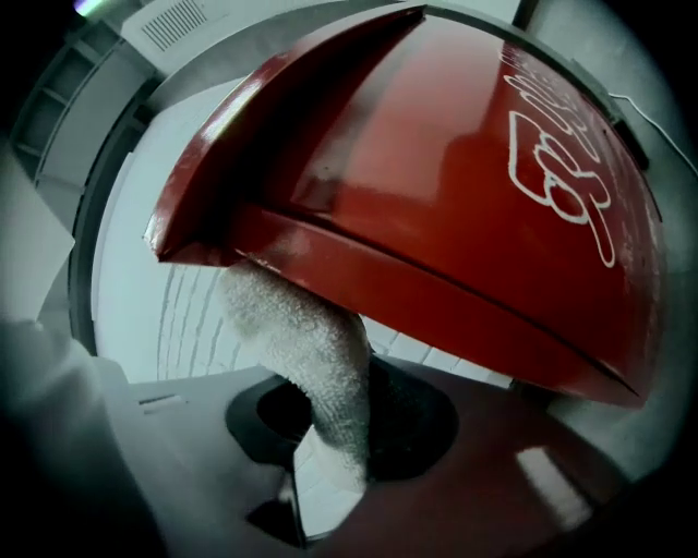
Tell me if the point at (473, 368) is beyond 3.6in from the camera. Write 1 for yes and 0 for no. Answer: 1
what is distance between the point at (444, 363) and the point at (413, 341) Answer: 2.8in
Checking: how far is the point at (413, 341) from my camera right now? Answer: 9.9in
